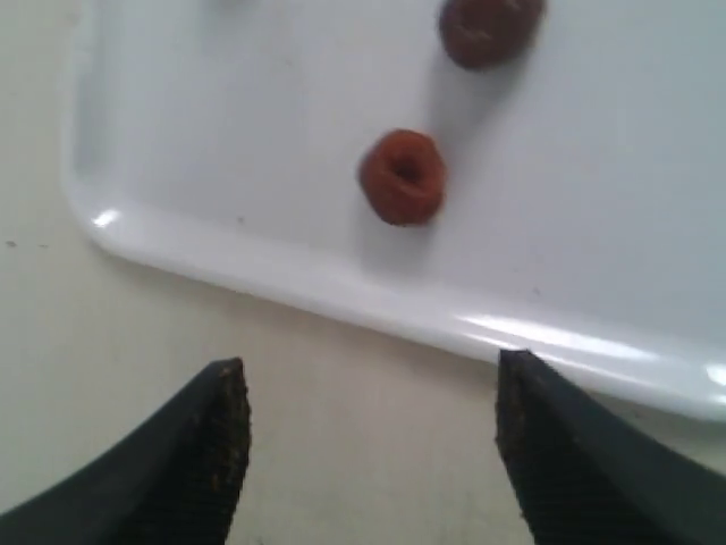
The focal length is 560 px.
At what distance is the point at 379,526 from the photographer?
22.0 centimetres

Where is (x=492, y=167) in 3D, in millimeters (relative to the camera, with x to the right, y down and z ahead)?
(41, -25, 174)

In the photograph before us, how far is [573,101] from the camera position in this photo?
0.163 meters

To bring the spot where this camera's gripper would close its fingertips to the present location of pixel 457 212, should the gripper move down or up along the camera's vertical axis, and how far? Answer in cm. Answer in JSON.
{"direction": "up", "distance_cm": 4.3}

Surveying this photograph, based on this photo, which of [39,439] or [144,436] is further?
[39,439]

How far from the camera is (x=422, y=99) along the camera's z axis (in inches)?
6.89

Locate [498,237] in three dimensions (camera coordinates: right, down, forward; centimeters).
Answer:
(4.4, -0.3, 17.9)

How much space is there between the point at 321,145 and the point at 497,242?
0.219ft

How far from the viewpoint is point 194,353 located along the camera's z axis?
0.756 feet

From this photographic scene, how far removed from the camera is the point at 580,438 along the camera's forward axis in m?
0.081

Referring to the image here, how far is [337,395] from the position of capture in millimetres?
211

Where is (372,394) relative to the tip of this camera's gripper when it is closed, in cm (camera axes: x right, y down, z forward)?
(0.3, 2.2, 8.5)

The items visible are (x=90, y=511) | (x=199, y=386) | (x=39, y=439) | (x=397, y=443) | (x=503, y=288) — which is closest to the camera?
(x=90, y=511)

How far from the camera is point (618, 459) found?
7.5cm

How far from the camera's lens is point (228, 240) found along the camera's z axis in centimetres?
21.0

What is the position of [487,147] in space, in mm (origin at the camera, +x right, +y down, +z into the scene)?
(39, -31, 174)

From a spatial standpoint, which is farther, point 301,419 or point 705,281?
point 301,419

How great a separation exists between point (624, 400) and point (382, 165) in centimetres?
10.5

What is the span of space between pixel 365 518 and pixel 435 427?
54mm

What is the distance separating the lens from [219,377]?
106mm

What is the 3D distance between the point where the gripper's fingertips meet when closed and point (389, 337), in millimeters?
78

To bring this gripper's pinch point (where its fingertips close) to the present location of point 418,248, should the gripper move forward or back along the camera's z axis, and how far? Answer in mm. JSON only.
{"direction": "forward", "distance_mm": 67}

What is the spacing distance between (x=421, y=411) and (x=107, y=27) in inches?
7.06

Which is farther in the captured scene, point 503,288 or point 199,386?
point 503,288

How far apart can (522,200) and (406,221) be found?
37mm

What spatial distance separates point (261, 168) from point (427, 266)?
6.8cm

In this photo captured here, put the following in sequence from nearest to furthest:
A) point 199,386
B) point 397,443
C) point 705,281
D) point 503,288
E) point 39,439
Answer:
point 199,386, point 705,281, point 503,288, point 397,443, point 39,439
